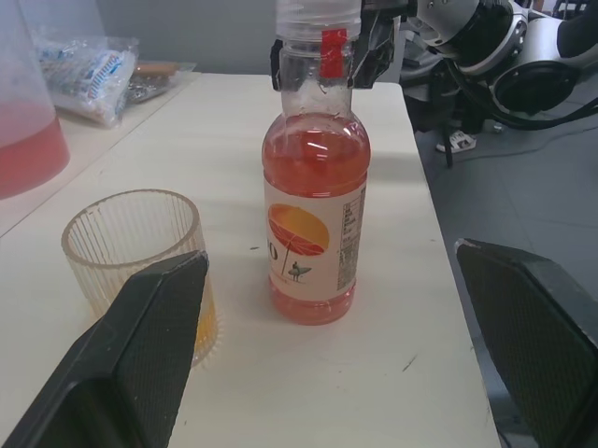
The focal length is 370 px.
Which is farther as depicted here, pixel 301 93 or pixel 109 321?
pixel 301 93

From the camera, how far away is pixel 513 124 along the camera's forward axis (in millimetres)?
353

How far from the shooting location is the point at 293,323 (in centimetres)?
25.0

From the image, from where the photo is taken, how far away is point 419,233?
32.5 cm

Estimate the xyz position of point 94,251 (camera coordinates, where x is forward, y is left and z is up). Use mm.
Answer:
(202, 112, -15)

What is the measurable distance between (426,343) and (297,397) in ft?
0.294

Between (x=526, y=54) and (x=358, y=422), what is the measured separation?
31.4 centimetres

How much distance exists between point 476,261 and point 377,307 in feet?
0.585

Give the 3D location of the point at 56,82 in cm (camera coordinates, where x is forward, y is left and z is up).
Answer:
(51.9, 34.4, 20.2)

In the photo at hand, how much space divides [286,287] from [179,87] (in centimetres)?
54.4

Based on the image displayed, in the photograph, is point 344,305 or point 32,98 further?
point 32,98

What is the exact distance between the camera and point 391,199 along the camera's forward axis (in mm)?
368

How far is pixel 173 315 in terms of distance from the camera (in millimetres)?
76

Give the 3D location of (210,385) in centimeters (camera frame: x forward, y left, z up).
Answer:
(21.4, 5.1, -9.5)

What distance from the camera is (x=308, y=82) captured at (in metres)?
0.181

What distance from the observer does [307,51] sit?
0.564ft

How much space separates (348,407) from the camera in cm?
20.3

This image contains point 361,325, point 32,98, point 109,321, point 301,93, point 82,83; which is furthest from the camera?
point 82,83

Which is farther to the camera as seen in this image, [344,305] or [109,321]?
[344,305]

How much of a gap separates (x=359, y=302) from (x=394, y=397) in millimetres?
71

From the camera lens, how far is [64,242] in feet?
0.594

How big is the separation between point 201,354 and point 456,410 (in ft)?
0.498

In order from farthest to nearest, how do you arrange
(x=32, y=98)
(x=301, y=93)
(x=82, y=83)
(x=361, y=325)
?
(x=82, y=83)
(x=32, y=98)
(x=361, y=325)
(x=301, y=93)
